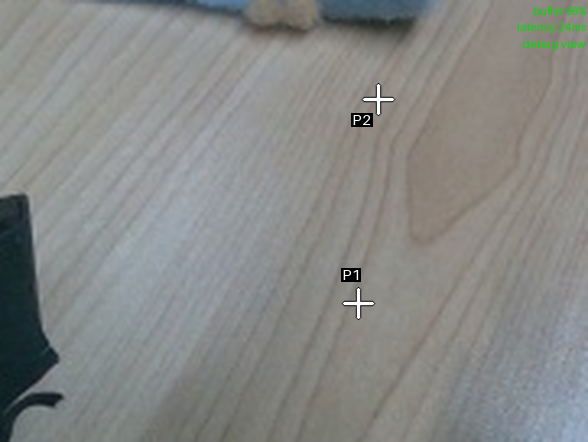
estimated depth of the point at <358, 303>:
13.6 cm
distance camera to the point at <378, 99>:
16.9 cm
